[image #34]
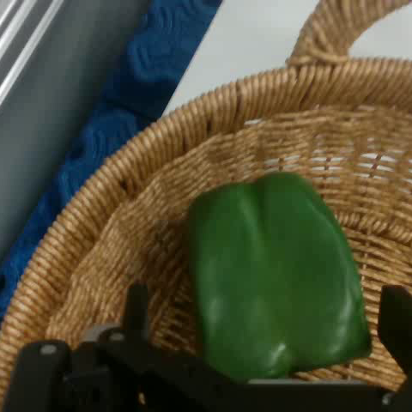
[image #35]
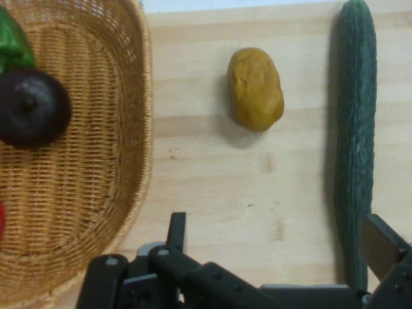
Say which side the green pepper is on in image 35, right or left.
left

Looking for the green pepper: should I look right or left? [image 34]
right

